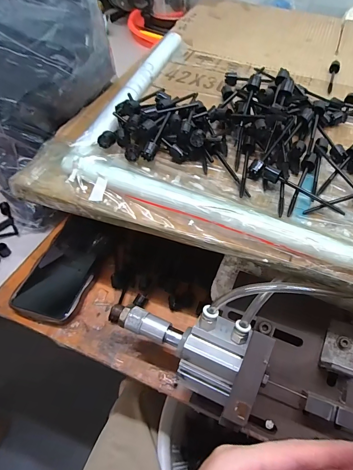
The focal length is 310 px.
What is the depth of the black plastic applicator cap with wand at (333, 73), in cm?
45.9
